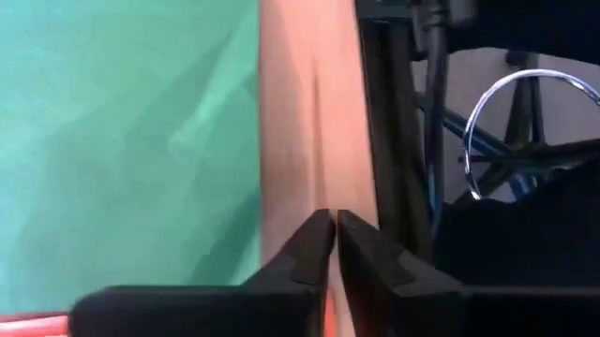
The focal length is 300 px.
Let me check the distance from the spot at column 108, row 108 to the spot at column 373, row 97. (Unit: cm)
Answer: 9.5
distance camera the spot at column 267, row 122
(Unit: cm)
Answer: 11.1
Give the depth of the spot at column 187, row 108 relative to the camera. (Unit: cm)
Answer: 10.9
